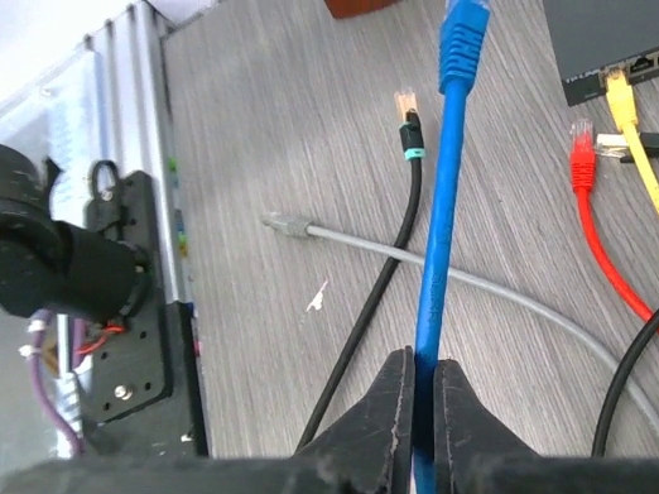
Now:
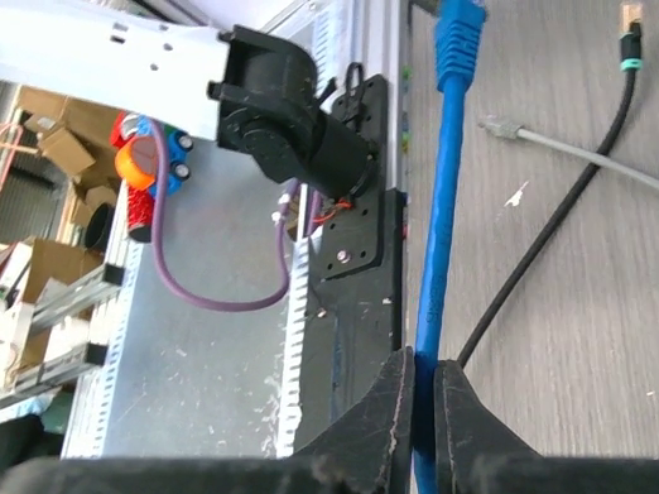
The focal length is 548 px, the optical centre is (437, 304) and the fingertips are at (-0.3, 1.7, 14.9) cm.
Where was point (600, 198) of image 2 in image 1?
[405, 293]
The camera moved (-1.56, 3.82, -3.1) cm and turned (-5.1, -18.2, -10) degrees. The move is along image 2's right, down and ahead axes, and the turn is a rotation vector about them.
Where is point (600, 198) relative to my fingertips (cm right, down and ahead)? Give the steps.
Match in image 1: (405, 293)
Lens distortion: small
With the camera's turn undone = (405, 293) rotated by (5.1, 18.2, 10) degrees = (589, 253)
Parallax in y = 253 - 198 = 55 px
Pixels from centre = 253 - 304 = -51 px
Depth = (focal length * move down - pixels from centre * move ahead) / parallax = (548 * 3.82 - (-51) * (-3.1)) / 55 = (2093.36 - 158.1) / 55 = 1935.26 / 55 = 35.2 cm
Right of the camera = (x - centre x) * depth / focal length = (600 - 437) * 35.2 / 548 = 10.5 cm
Down from the camera = (y - centre y) * depth / focal length = (198 - 304) * 35.2 / 548 = -6.8 cm
Offset = (right, down, depth) - fingertips = (10.5, -6.8, 35.2) - (-0.3, 1.7, 14.9) = (10.8, -8.5, 20.3) cm
Would closing now pinch that exact spot? no
